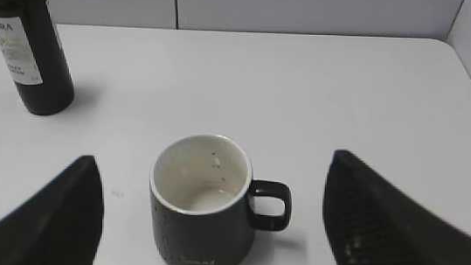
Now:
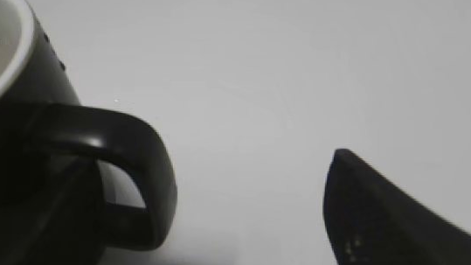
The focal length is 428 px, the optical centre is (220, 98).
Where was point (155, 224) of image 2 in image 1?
[285, 219]
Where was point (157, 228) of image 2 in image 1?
[285, 221]
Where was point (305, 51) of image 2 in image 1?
[318, 139]
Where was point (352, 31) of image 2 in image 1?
[340, 127]
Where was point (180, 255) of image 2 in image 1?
[282, 236]
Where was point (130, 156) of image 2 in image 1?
[284, 197]
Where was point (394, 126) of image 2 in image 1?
hidden
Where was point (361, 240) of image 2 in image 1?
on the gripper
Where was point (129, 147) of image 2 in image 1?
[283, 194]
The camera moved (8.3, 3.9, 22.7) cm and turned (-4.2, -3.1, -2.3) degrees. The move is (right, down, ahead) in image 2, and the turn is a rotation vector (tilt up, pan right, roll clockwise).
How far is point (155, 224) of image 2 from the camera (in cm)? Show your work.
In image 1: (285, 219)
Lens distortion: small
Corrected for the turn = (285, 219) rotated by (4.2, 3.1, 2.3) degrees = (303, 190)
Shift in x = 303 - 155 = 148 px
Pixels from centre = 303 - 220 = 83 px
Depth = (focal length * move right - pixels from centre * move ahead) / shift = (428 * 8.3 - 83 * 22.7) / 148 = (3552.4 - 1884.1) / 148 = 1668.3 / 148 = 11.3 cm
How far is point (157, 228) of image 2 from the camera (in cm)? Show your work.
In image 1: (285, 221)
Lens distortion: small
Corrected for the turn = (285, 221) rotated by (4.2, 3.1, 2.3) degrees = (303, 192)
Shift in x = 303 - 157 = 146 px
Pixels from centre = 303 - 220 = 83 px
Depth = (focal length * move right - pixels from centre * move ahead) / shift = (428 * 8.3 - 83 * 22.7) / 146 = (3552.4 - 1884.1) / 146 = 1668.3 / 146 = 11.4 cm
